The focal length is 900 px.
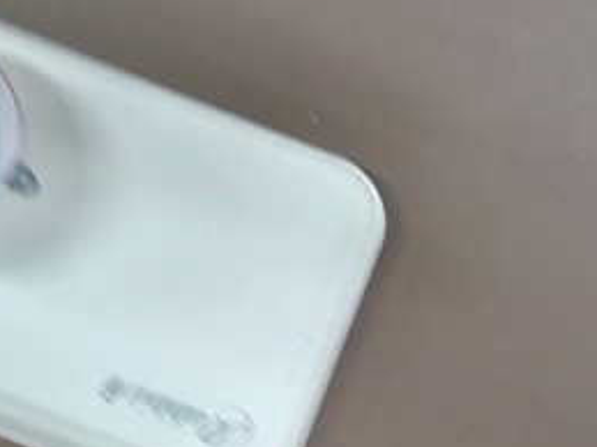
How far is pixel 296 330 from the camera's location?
0.501 m

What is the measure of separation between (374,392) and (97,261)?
0.171 m

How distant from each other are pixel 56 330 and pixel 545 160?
0.953 feet

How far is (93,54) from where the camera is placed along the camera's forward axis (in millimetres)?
493

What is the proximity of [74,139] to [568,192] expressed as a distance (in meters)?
0.269

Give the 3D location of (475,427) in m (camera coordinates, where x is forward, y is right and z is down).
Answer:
(0.495, 0.100, 0.114)

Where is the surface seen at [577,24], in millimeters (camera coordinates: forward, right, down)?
(444, 143, -103)

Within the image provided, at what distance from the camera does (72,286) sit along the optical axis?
520 mm

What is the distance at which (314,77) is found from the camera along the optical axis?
474 mm

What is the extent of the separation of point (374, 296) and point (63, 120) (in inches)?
7.69

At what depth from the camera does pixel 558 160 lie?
0.459 m

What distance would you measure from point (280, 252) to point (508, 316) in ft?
0.424

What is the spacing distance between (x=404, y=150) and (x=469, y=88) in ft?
0.155

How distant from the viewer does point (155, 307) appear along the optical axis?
51.3 cm

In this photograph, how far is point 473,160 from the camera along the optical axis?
1.533 feet

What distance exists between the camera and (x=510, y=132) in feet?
1.513

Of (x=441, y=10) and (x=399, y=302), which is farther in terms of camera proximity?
(x=399, y=302)

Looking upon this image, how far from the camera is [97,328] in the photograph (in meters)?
0.522

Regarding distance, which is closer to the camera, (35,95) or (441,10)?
(441,10)

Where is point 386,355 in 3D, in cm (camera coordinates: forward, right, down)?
(49.7, 4.9, 7.3)

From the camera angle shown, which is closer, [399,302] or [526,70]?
[526,70]
